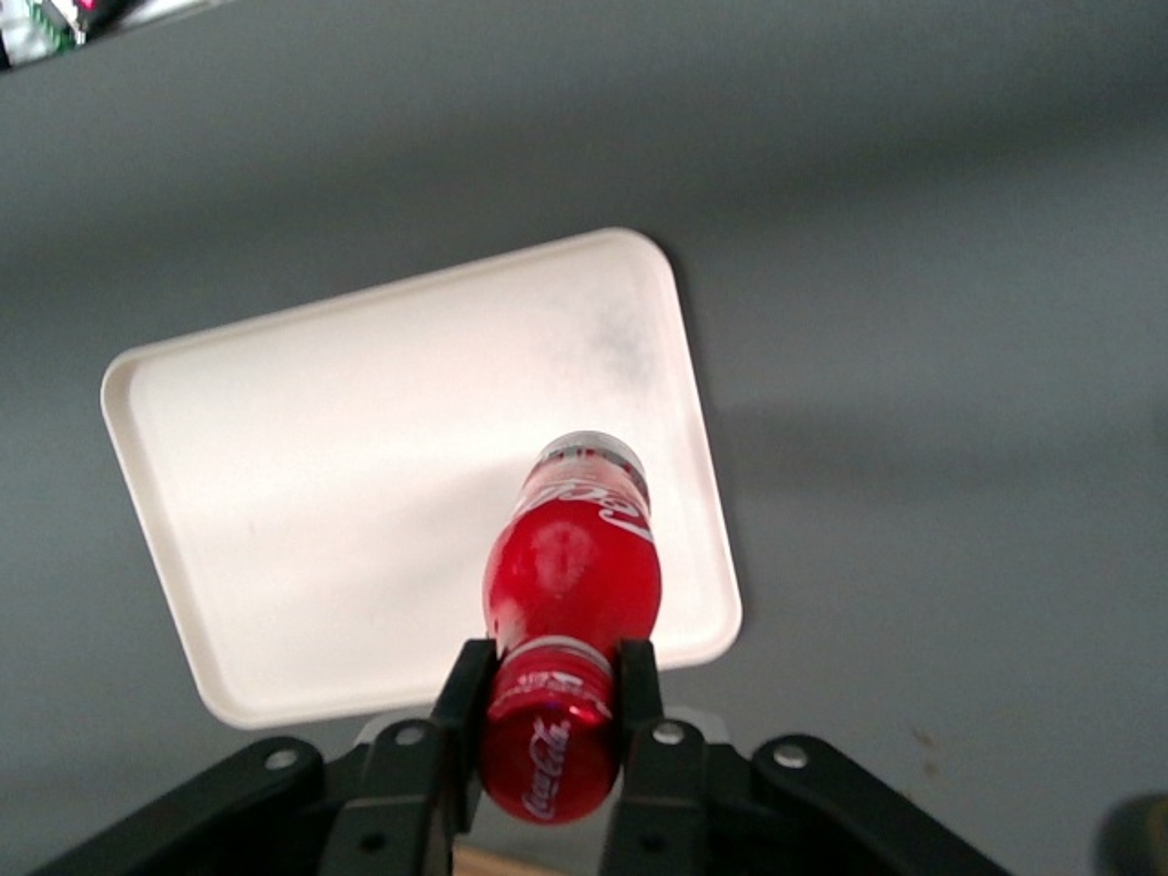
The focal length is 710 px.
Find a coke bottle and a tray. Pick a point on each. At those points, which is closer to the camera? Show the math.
Coke bottle: at (570, 557), depth ≈ 17.4 cm
Tray: at (331, 475), depth ≈ 44.9 cm
Compare the depths: 17.4 < 44.9
Closer: coke bottle
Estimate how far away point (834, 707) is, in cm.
44.3
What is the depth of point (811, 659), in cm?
43.9
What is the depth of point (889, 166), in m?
0.379
